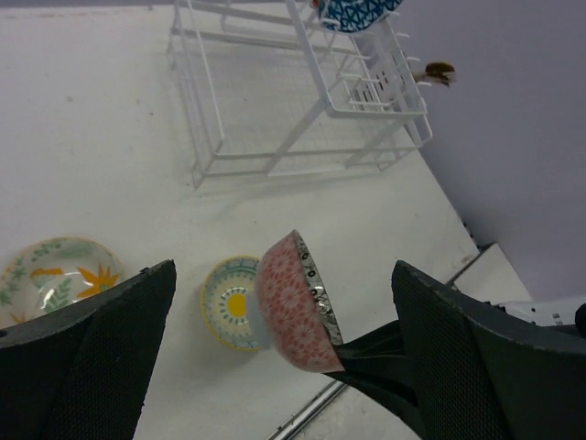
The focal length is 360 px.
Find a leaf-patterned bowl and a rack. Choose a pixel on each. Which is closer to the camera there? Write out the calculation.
Leaf-patterned bowl: pixel (229, 281), depth ≈ 49.8 cm
Rack: pixel (289, 96), depth ≈ 69.7 cm
Depths: 49.8 < 69.7
Closer: leaf-patterned bowl
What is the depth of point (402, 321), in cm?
12.4
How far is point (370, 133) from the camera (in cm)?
77.0
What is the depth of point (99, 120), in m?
0.511
